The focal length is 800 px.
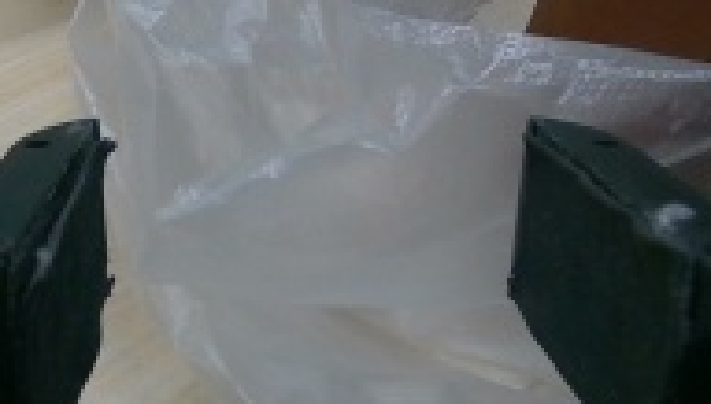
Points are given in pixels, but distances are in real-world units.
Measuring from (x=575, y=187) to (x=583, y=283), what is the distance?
1.0cm

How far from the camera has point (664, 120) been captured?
0.11m

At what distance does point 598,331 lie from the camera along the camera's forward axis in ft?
0.29

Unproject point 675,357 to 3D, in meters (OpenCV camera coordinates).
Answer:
(0.028, 0.013, 0.077)

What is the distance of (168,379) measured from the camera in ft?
0.60

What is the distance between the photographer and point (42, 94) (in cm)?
22.6

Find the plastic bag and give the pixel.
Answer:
(298,46)

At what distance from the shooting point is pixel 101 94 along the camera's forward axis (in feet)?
0.72

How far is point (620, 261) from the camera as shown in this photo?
84mm

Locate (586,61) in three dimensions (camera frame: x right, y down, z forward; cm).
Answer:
(3.1, -1.9, 11.2)

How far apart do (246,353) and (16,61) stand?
0.12 m

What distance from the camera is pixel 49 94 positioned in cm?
22.7

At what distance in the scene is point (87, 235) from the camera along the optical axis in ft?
0.29

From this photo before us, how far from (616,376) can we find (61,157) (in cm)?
6.2
